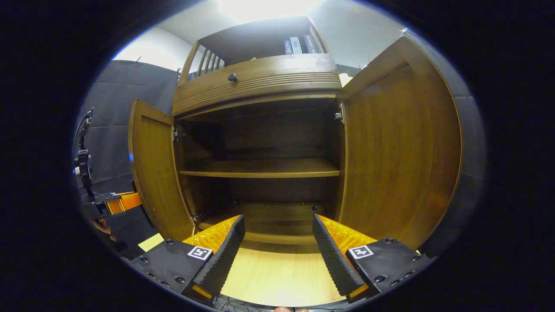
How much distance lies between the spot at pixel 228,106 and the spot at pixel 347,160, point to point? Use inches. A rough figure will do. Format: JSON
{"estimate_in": 14}
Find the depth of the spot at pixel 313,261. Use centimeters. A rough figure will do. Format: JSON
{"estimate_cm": 39}
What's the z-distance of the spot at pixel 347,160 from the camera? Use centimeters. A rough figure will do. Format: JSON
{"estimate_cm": 29}
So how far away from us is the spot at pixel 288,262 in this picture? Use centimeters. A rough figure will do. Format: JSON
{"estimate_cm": 40}
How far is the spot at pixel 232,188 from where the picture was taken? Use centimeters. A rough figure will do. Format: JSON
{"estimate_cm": 78}
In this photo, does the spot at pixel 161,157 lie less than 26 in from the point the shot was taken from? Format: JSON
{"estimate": true}
